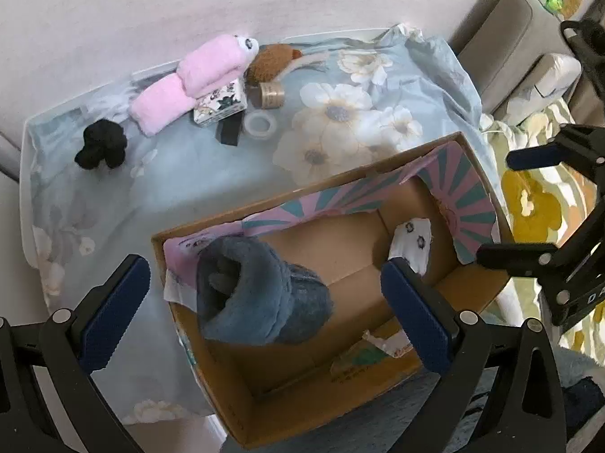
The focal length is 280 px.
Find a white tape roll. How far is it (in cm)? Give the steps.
Position in the image: (254, 120)
Opposite edges: (245, 117), (275, 132)
Size in pixels = √((275 - 245)² + (132 - 117)²) = 34 px
Actual size ≈ 4.2 cm
Depth = focal length × actual size / size in pixels = 280 × 4.2 / 34 = 34.6 cm
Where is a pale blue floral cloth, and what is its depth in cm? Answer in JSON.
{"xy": [389, 94], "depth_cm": 39.4}
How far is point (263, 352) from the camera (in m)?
0.248
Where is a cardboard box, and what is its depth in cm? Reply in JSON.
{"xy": [269, 394], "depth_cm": 22.9}
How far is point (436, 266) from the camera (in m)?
0.301
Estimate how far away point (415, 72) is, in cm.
39.9
